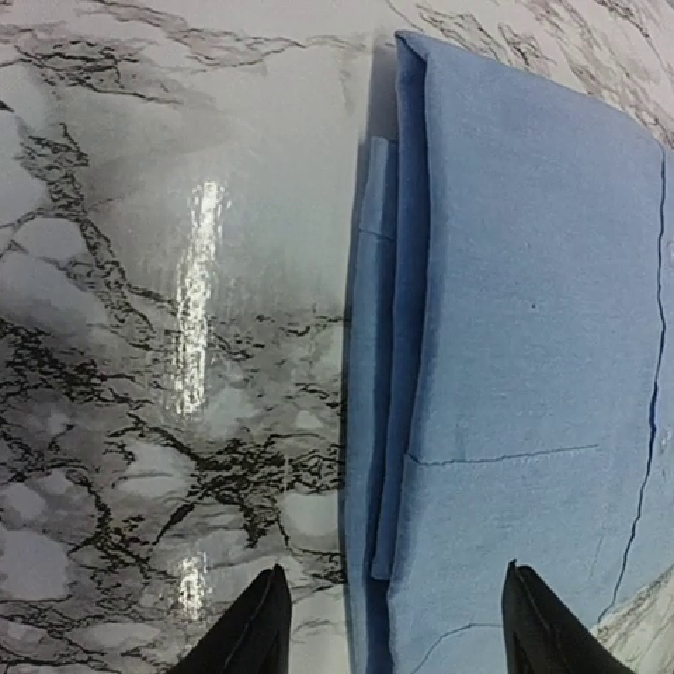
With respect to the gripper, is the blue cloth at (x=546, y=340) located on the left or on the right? right
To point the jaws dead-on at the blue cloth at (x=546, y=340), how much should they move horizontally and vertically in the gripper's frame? right: 4.6 centimetres, up: 3.1 centimetres
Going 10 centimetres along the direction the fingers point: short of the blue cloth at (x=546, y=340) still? no
